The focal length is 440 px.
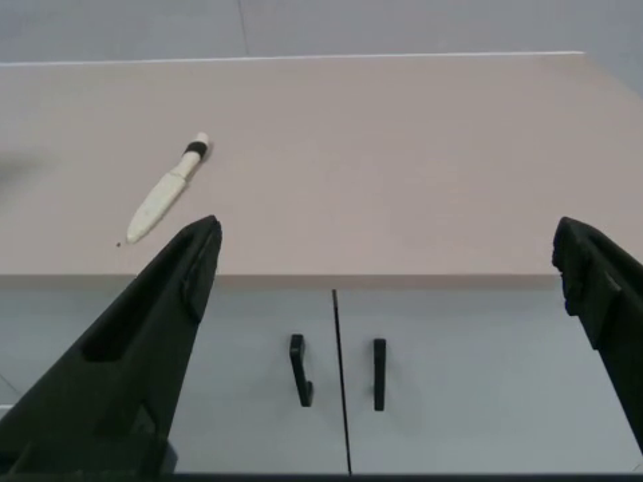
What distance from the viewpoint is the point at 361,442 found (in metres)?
0.600

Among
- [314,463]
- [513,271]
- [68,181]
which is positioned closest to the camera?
[513,271]

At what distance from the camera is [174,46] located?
2.818ft

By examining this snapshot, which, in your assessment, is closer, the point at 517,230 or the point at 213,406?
the point at 517,230

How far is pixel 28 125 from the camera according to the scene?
60.5 cm

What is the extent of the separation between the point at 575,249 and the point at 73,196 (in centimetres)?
49.0

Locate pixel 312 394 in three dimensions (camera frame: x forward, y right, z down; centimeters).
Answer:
(50.1, -0.9, 17.5)

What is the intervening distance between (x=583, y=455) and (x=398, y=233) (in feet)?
1.411

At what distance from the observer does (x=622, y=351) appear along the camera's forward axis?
0.289 feet

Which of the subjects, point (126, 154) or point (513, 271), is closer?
point (513, 271)

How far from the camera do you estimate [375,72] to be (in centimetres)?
68.2

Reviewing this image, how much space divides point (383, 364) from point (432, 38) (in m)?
0.645

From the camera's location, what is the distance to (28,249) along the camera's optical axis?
1.370 ft

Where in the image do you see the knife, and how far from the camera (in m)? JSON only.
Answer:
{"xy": [169, 188], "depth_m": 0.454}

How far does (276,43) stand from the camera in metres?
0.840

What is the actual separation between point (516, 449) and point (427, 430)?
12.9 centimetres

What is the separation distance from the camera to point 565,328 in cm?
39.4

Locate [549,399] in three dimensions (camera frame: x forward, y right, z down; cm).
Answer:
(47.6, 26.0, 18.1)
